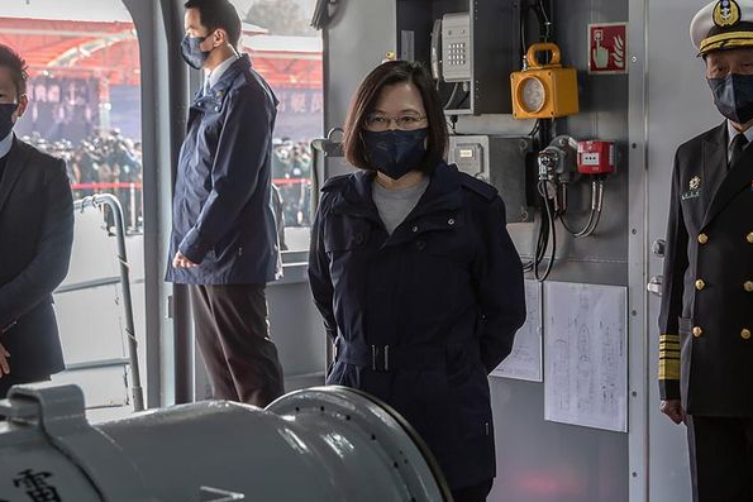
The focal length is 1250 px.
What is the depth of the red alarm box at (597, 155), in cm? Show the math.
Opposite edges: (576, 157), (615, 157)
Real size across the line of sight ≈ 12.7 cm
Size in pixels = 615 - 576 = 39 px
Depth = focal length * real size / size in pixels = 1250 * 12.7 / 39 = 407.1 cm
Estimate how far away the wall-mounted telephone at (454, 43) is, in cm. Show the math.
Opposite edges: (450, 13), (452, 82)
Real size across the line of sight ≈ 24.1 cm
Size in pixels = sqrt((452 - 450)^2 + (82 - 13)^2) = 69 px
Depth = focal length * real size / size in pixels = 1250 * 24.1 / 69 = 436.6 cm
